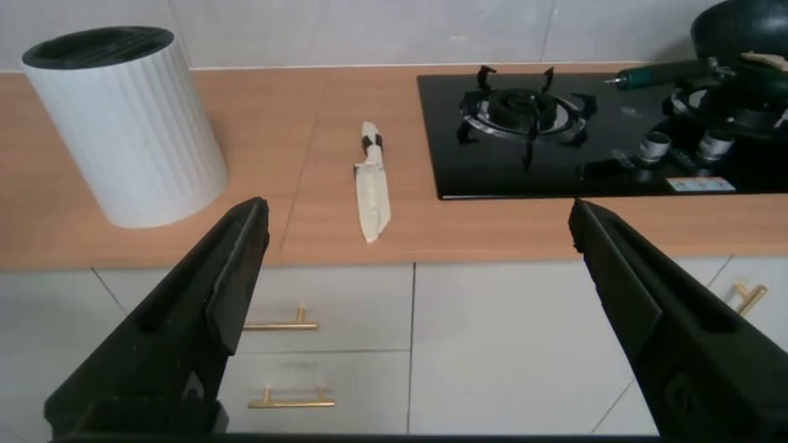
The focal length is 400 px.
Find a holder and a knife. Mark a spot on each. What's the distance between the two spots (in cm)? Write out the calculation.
Holder: at (123, 129), depth: about 39.9 cm
Knife: at (369, 197), depth: about 50.4 cm
Difference across the image: about 25.0 cm
Depth difference = 50.4 - 39.9 = 10.5 cm
Straight-line distance = sqrt(difference across the image^2 + depth difference^2) = sqrt(25.0^2 + 10.5^2) = 27.1 cm
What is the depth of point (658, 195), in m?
0.528
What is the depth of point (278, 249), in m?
0.456
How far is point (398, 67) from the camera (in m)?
0.884
